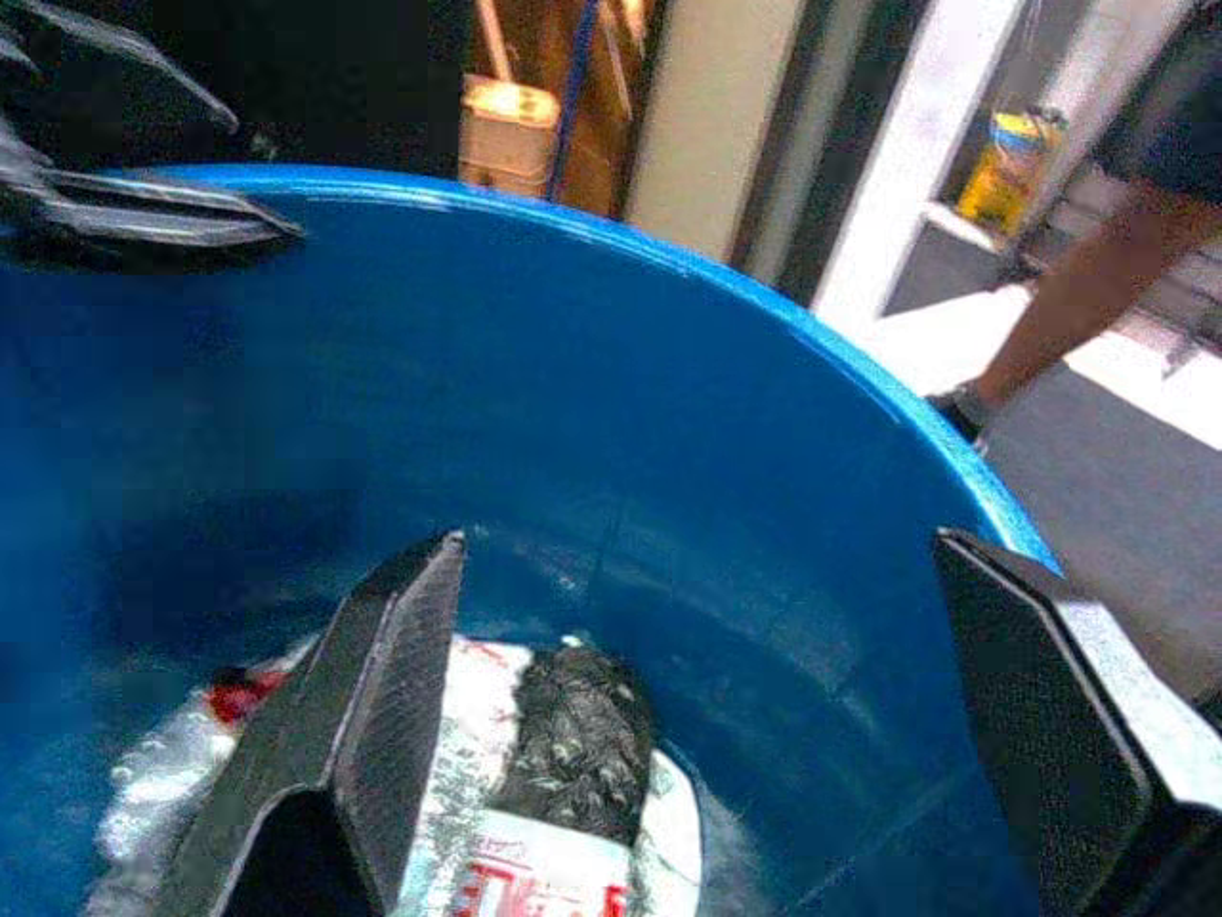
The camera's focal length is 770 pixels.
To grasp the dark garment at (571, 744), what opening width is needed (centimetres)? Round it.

Roughly 6 centimetres.

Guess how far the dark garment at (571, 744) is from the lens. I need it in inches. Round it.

12 inches from the camera.

